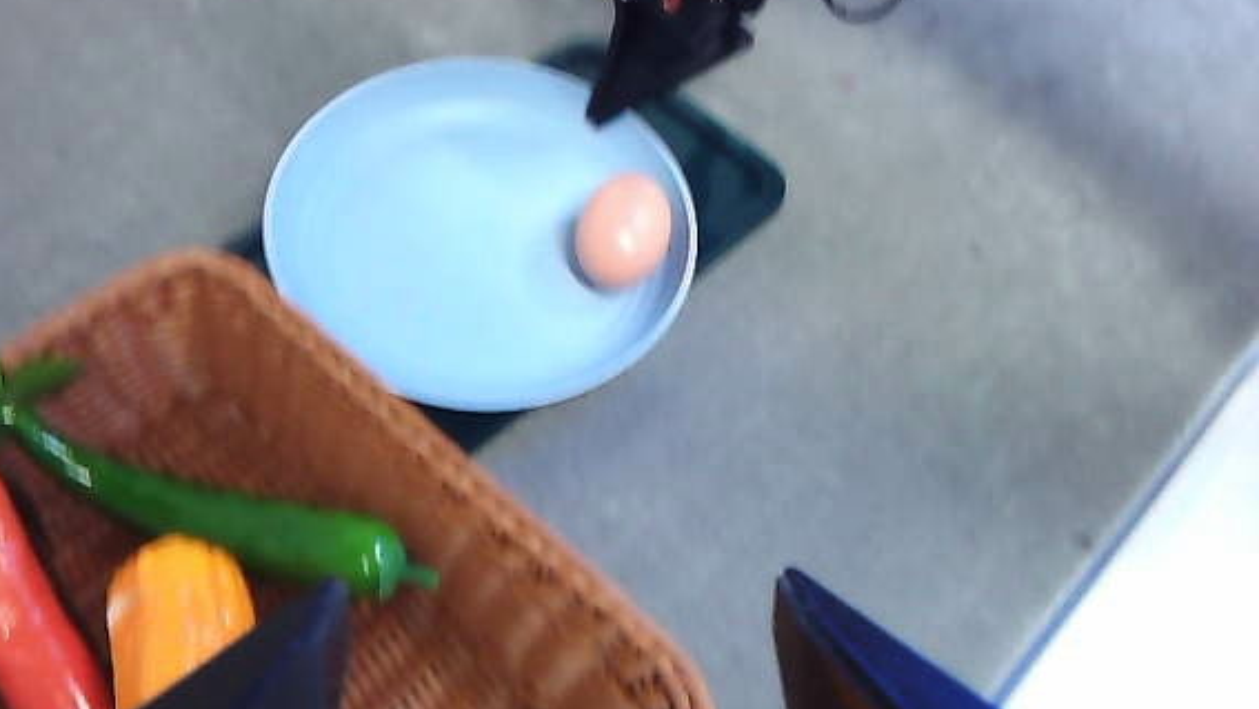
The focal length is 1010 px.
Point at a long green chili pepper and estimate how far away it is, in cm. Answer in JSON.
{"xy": [294, 541], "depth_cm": 37.3}
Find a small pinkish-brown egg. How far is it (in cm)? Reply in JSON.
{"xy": [625, 225], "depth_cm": 48.1}
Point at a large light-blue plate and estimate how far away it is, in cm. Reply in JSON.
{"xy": [431, 190], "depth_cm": 52.4}
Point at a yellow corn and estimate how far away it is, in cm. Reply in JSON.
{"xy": [180, 603], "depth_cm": 34.3}
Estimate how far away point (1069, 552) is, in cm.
44.6
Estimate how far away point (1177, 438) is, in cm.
48.3
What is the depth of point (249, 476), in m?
0.42
